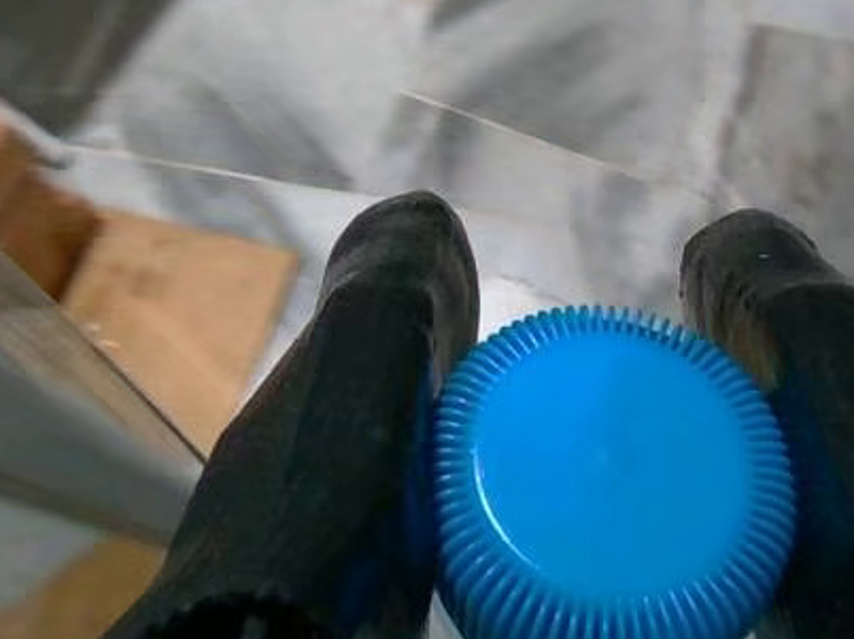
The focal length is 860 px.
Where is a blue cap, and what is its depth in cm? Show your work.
Location: (612, 510)
Opposite edges: (436, 509), (795, 509)
Span in pixels = 795 - 436 = 359 px
True span ≈ 2.7 cm
Distance from the camera = focal length * true span / span in pixels = 860 * 2.7 / 359 = 6.5 cm
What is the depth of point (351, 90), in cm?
98.6
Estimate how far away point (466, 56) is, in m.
1.01
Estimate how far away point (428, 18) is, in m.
1.04
